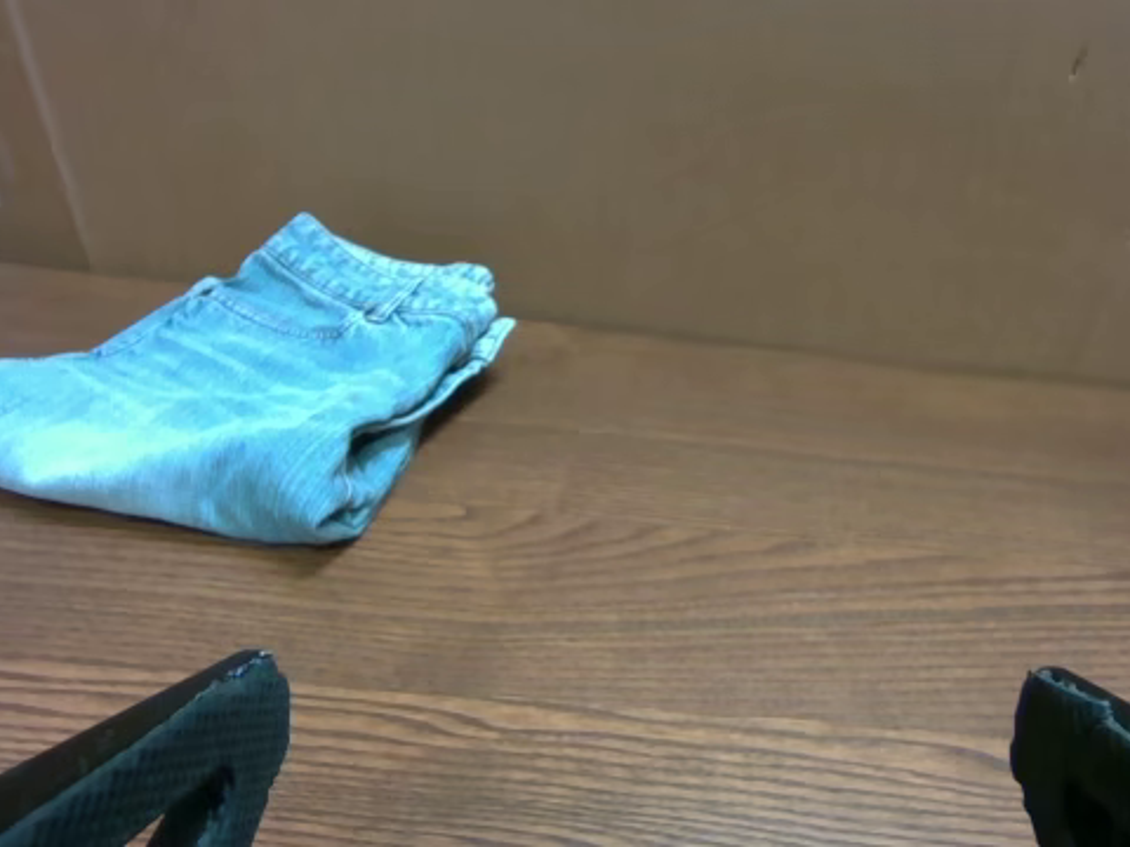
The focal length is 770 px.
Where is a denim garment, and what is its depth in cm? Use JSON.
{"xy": [227, 424], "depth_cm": 37.7}
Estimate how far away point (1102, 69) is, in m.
0.51
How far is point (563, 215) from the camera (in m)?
0.57
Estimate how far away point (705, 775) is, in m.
0.28
